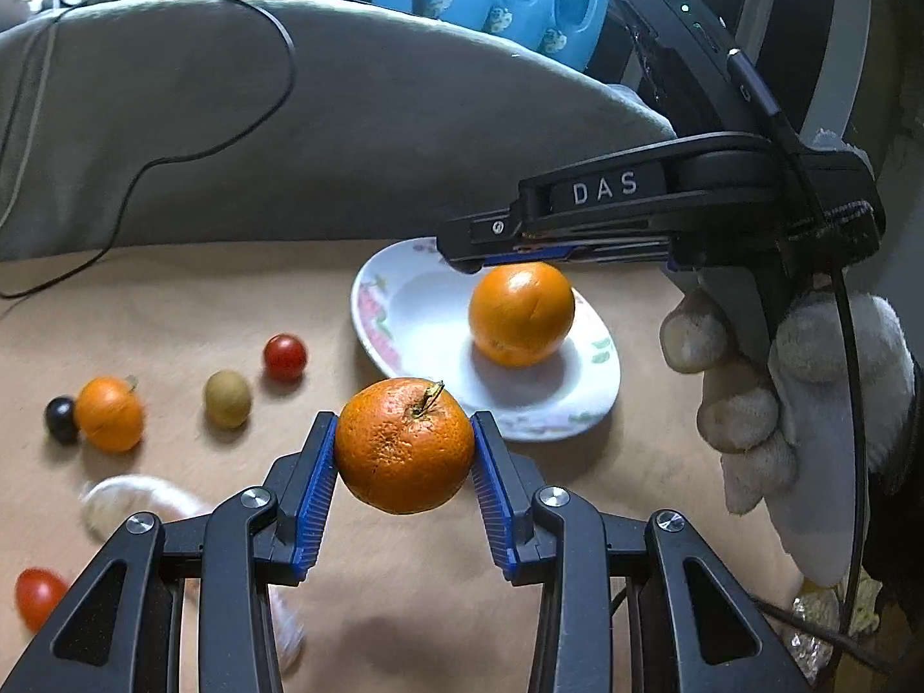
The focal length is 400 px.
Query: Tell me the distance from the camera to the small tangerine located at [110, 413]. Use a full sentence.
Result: From the lens, the small tangerine located at [110, 413] is about 133 millimetres away.
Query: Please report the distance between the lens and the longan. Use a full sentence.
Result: The photo places the longan at a depth of 168 millimetres.
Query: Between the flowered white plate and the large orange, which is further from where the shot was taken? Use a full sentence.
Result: Of the large orange and the flowered white plate, the camera is farther from the flowered white plate.
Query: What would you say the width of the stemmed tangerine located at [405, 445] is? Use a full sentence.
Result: A grasp on the stemmed tangerine located at [405, 445] requires a jaw opening of about 38 millimetres.
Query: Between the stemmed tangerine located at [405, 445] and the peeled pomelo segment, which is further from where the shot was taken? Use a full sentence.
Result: Of the peeled pomelo segment and the stemmed tangerine located at [405, 445], the one with the larger depth is the peeled pomelo segment.
